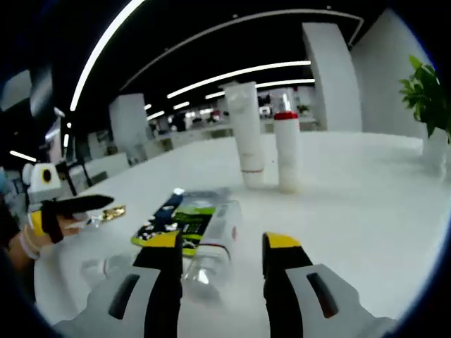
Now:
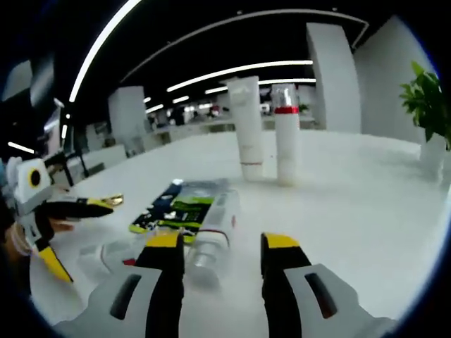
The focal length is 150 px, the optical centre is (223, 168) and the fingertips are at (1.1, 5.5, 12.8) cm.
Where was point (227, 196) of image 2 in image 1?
[227, 207]
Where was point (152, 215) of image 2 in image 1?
[154, 226]
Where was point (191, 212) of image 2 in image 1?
[192, 223]
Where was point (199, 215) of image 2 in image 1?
[200, 226]
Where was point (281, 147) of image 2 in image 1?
[282, 153]
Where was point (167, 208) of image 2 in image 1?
[168, 220]
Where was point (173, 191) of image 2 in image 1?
[174, 201]
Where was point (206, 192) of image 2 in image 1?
[208, 202]
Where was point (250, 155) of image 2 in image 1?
[251, 163]
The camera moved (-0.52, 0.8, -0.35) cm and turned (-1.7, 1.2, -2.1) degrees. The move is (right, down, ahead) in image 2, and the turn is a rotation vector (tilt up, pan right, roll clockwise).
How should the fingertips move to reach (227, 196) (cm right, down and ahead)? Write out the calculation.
In image 1: (227, 207)
Lens distortion: small
With the camera's turn undone = (227, 207) rotated by (1.7, -1.2, 2.1) degrees = (223, 202)
Shift in y = 202 − 196 = 6 px, too small to triangulate
Estimated depth ≈ 18.8 cm
Right of the camera = (x − centre x) × depth ÷ focal length = (227 − 223) × 18.8 ÷ 150 = 0.5 cm
Down from the camera = (y − centre y) × depth ÷ focal length = (196 − 168) × 18.8 ÷ 150 = 3.5 cm
Offset = (right, down, depth) − fingertips = (0.5, 3.5, 18.8) − (1.1, 5.5, 12.8) = (-0.6, -2.0, 6.0) cm
Would the fingertips close on that exact spot? no
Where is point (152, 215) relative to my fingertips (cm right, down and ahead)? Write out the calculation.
In image 1: (154, 226)
Lens distortion: too large to triangulate
Estimated depth ≈ 20.7 cm
Right of the camera ≈ -11.1 cm
Down from the camera ≈ 7.2 cm
Offset = (right, down, depth) − fingertips = (-11.1, 7.2, 20.7) − (1.1, 5.5, 12.8) = (-12.2, 1.7, 7.9) cm
Would the fingertips close on that exact spot? no
